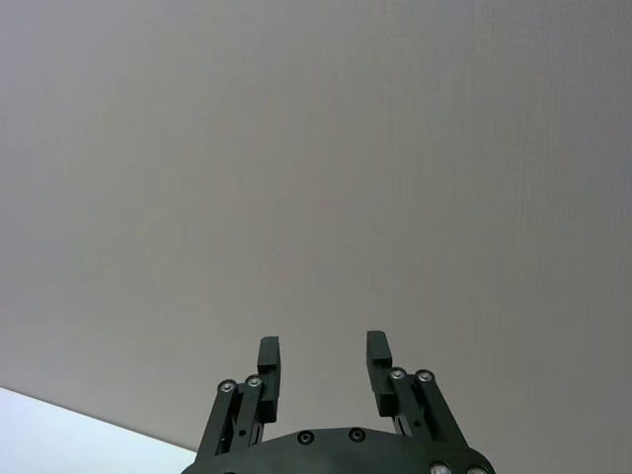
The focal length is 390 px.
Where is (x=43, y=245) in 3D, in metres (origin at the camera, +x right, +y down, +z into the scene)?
(-0.278, 0.008, 0.396)

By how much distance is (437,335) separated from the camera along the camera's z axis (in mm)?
247

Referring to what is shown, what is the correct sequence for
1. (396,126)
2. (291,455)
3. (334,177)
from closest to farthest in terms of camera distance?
(291,455), (396,126), (334,177)

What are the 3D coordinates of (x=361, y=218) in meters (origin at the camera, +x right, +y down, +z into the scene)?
(0.030, -0.012, 0.247)

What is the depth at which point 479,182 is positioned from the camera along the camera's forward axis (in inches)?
8.33

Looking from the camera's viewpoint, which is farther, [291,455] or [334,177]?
[334,177]

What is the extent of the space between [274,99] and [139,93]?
0.118 m

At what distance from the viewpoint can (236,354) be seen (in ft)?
1.076

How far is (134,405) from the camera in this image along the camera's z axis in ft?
1.345

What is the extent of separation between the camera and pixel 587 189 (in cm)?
19.2

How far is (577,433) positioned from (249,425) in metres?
0.211

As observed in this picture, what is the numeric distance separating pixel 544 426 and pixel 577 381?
0.122 ft

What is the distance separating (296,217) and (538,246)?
0.479 feet

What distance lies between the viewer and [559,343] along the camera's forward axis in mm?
217

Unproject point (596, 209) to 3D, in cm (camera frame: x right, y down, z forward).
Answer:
(14.1, -1.4, 19.2)

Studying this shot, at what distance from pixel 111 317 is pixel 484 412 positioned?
343mm

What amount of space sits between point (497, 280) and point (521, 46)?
12.3 cm

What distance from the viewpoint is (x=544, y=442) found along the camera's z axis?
23.6 cm

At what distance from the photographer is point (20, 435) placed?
42.1 cm

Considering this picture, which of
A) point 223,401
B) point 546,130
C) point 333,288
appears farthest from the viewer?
point 333,288

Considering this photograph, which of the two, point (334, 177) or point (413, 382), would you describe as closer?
point (413, 382)

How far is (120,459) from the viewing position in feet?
1.245

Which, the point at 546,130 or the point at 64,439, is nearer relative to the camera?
the point at 546,130
